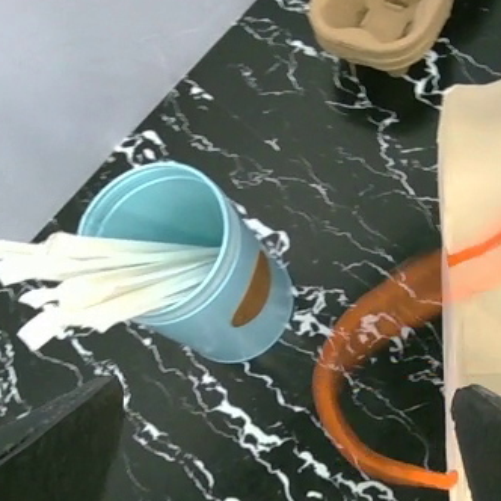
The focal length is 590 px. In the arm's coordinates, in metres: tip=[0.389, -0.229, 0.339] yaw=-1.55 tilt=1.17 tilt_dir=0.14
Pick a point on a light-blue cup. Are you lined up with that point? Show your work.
Light-blue cup: at (234, 316)
Where the gripper would land if lowered straight down: (396, 465)
Offset right in the picture ≈ -0.100 m
Offset up in the picture ≈ 0.095 m
Picture right, in the arm's axes = (cos(yaw), sin(yaw)) = (cos(-1.55), sin(-1.55)) = (0.021, -1.000)
Picture up, in the arm's axes = (-sin(yaw), cos(yaw)) = (1.000, 0.021)
Move = offset right × picture right + offset up × picture up = -0.100 × (0.021, -1.000) + 0.095 × (1.000, 0.021) = (0.093, 0.102) m
Goal = tip + move = (0.389, -0.229) + (0.093, 0.102) = (0.482, -0.127) m
Distance to move = √(0.093² + 0.102²) = 0.138 m
Lined up (within 0.02 m)? 0.138 ≥ 0.02, so no
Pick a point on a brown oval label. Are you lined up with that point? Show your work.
Brown oval label: at (257, 293)
Where the gripper would land if lowered straight down: (396, 465)
Offset right in the picture ≈ -0.087 m
Offset up in the picture ≈ 0.114 m
Picture right, in the arm's axes = (cos(yaw), sin(yaw)) = (cos(-1.55), sin(-1.55)) = (0.021, -1.000)
Picture up, in the arm's axes = (-sin(yaw), cos(yaw)) = (1.000, 0.021)
Move = offset right × picture right + offset up × picture up = -0.087 × (0.021, -1.000) + 0.114 × (1.000, 0.021) = (0.112, 0.089) m
Goal = tip + move = (0.389, -0.229) + (0.112, 0.089) = (0.501, -0.140) m
Distance to move = √(0.112² + 0.089²) = 0.143 m
Lined up (within 0.02 m)? 0.143 ≥ 0.02, so no
